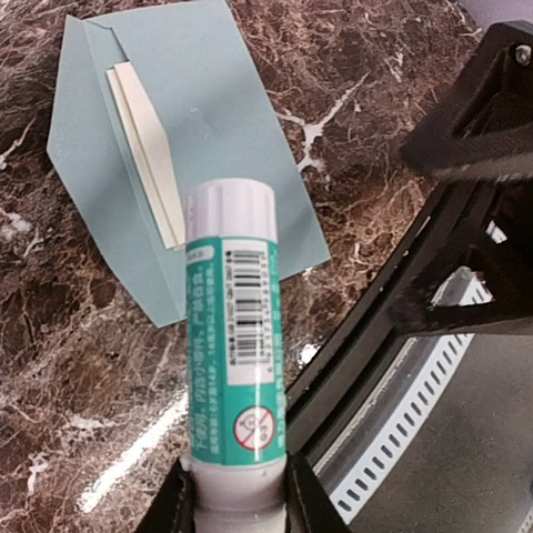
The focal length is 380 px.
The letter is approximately 0.9 inches in width.
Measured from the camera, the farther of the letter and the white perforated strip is the white perforated strip.
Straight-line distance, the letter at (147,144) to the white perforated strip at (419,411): 11.4 inches.
